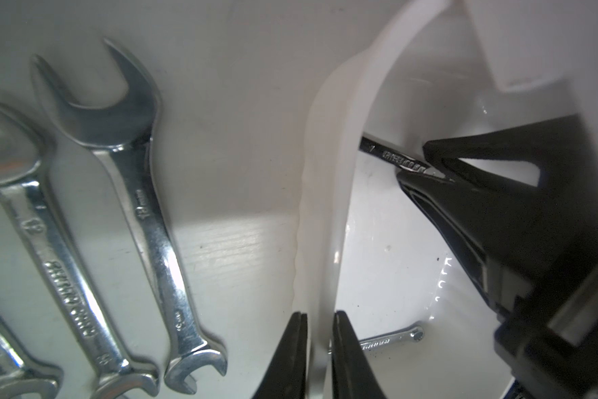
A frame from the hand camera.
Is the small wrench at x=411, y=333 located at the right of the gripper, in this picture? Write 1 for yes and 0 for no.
1

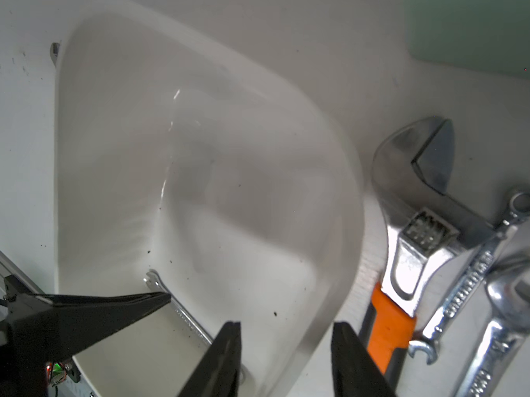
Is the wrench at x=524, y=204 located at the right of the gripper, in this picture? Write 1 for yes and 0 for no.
1

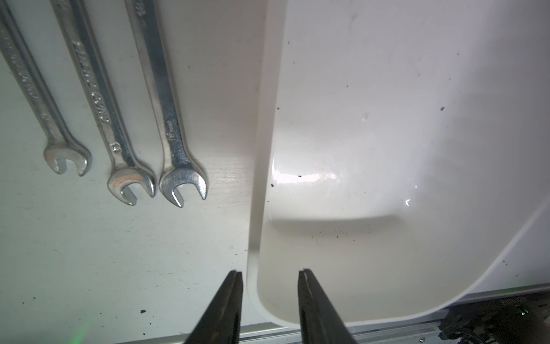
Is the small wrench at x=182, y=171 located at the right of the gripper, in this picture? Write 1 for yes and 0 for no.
0

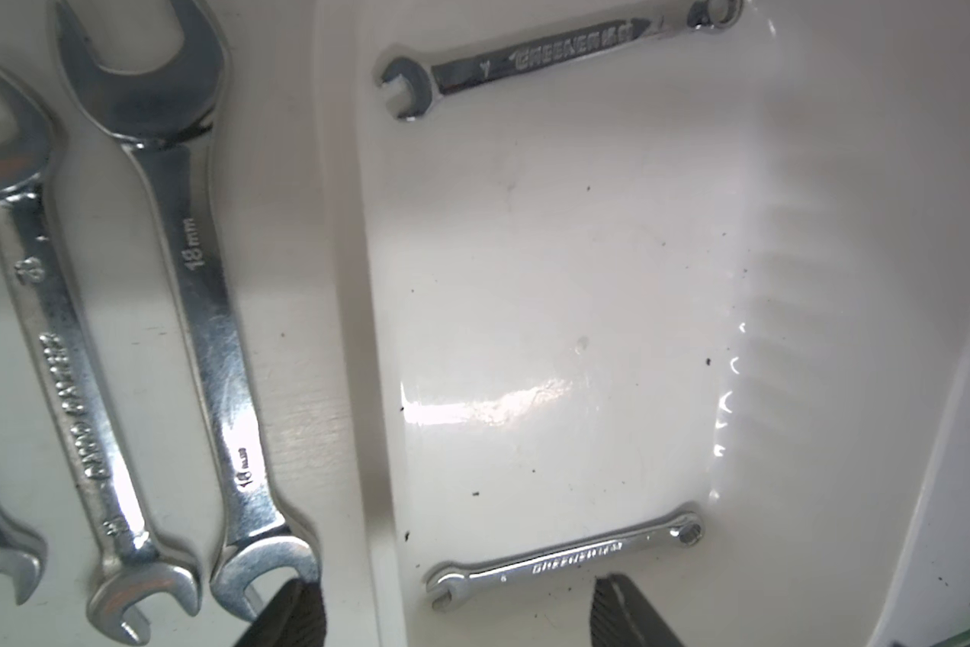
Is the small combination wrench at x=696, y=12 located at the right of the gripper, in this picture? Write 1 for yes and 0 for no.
1

